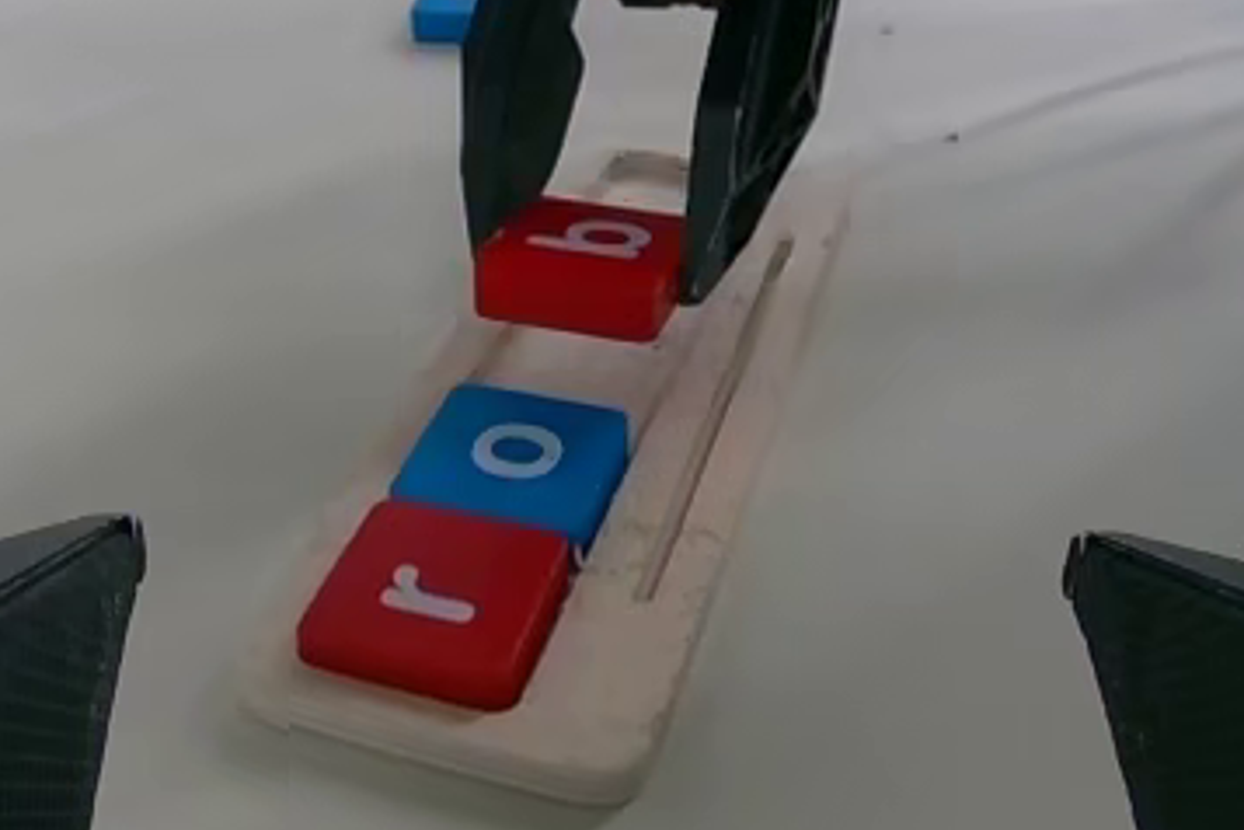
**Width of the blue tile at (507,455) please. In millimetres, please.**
29 mm

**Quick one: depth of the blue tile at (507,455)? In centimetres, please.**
19.7 cm

